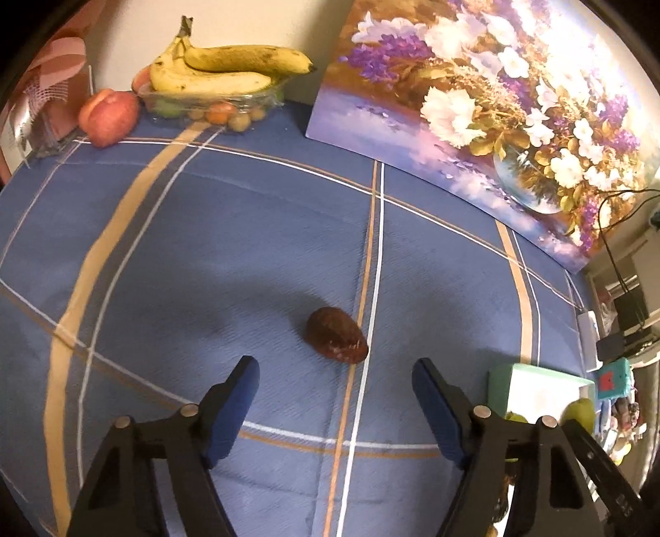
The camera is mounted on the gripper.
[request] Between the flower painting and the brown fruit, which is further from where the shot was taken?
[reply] My answer is the flower painting.
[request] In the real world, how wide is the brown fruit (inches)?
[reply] I'd estimate 1.1 in.
